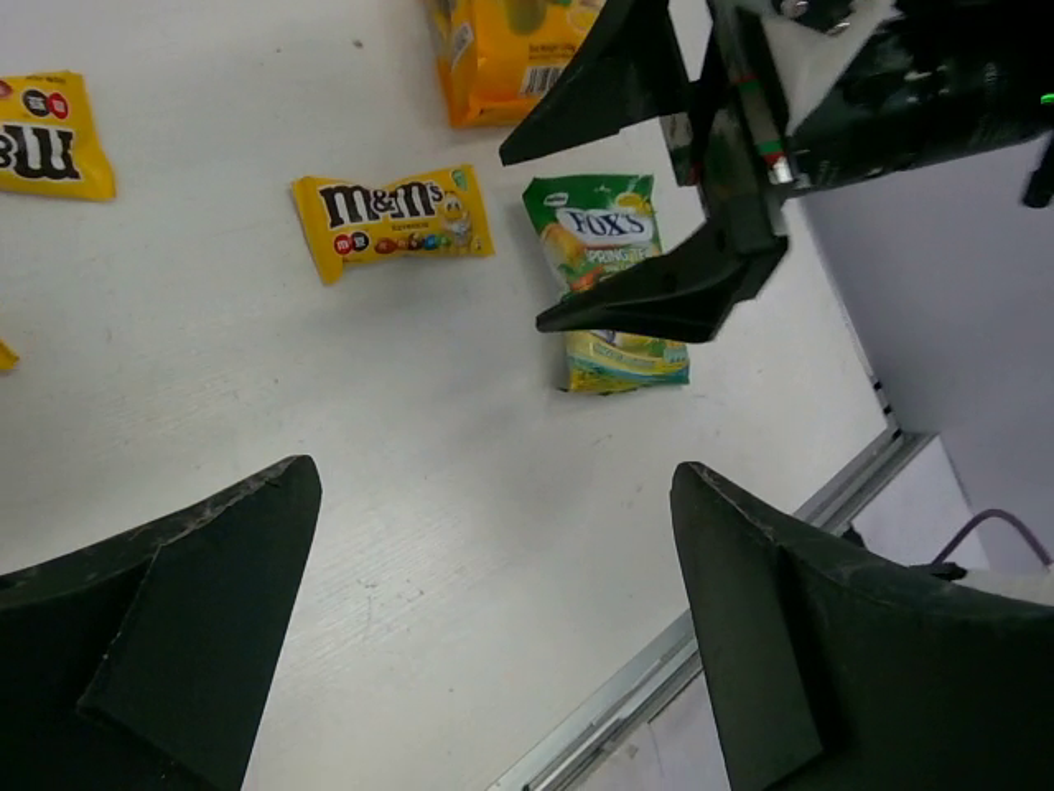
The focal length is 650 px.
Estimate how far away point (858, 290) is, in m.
0.699
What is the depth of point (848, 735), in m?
0.071
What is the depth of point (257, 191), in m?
0.391
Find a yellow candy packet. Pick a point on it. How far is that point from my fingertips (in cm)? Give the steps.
Where the fingertips would meet: at (491, 474), depth ≈ 14.9 cm
Yellow candy packet: at (53, 155), depth ≈ 32.7 cm
Forward = object depth - fingertip depth = 32.7 - 14.9 = 17.8 cm
Right of the fingertips ≈ -23.1 cm
Down from the fingertips ≈ -14.2 cm
Distance = sqrt(forward^2 + right^2 + down^2) = sqrt(17.8^2 + (-23.1)^2 + (-14.2)^2) = 32.4 cm
